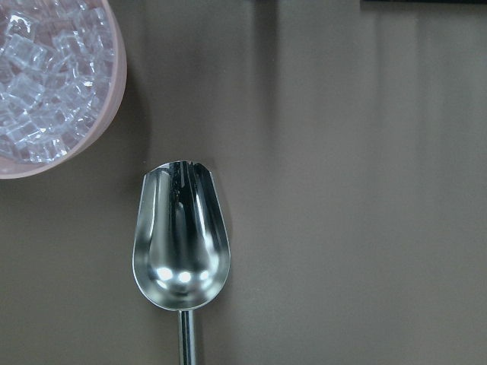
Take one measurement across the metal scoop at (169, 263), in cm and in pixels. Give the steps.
True size ≈ 9.6 cm
Edges: (132, 263), (229, 263)
Size in pixels = 229 − 132 = 97 px
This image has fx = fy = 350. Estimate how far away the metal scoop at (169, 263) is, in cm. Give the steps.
Distance from the camera = focal length × true size / size in pixels = 350 × 9.6 / 97 = 34.6 cm
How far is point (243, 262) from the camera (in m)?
0.388
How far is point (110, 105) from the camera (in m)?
0.289
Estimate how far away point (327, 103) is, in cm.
36.8
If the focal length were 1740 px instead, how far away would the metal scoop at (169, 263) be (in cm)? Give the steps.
Distance from the camera = focal length × true size / size in pixels = 1740 × 9.6 / 97 = 172.2 cm
